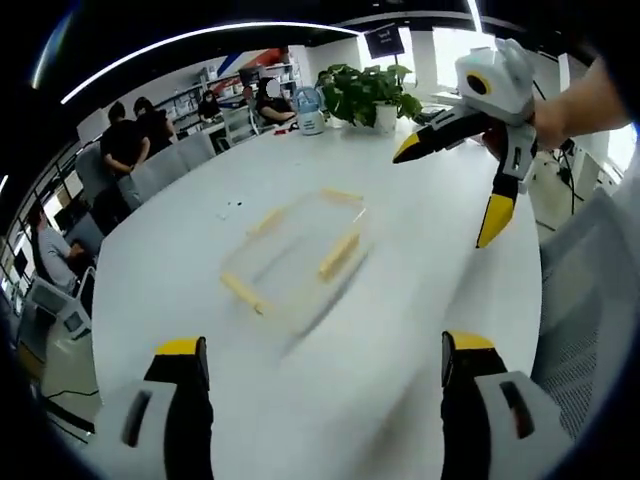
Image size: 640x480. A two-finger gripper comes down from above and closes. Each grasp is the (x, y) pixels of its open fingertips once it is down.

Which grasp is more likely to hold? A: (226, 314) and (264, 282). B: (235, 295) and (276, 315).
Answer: A

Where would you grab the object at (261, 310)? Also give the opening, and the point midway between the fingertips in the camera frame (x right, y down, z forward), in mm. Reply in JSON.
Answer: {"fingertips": [[241, 315], [263, 291]], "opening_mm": 36, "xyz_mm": [-76, 67, 205]}

